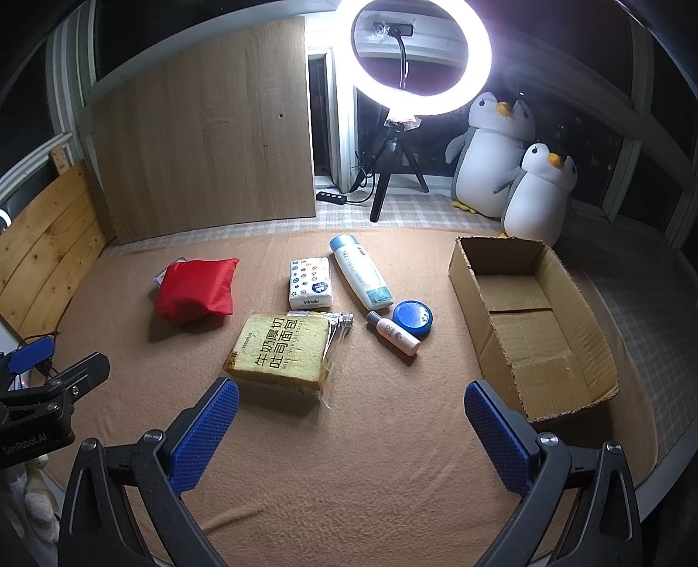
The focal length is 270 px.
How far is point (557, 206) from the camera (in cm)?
32.8
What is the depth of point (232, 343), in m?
0.313
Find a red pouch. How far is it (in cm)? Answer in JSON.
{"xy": [196, 290], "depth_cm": 32.0}
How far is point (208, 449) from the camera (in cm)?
7.7
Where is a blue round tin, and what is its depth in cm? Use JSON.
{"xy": [412, 319], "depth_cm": 31.4}
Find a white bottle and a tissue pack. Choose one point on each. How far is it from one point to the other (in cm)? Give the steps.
White bottle: pixel (360, 273), depth: about 35.0 cm
Tissue pack: pixel (311, 284), depth: about 33.6 cm
Gap in the image plane: about 6.4 cm
Depth gap = 35.0 - 33.6 = 1.4 cm
Distance = sqrt(gap in the image plane^2 + depth gap^2) = sqrt(6.4^2 + 1.4^2) = 6.6 cm
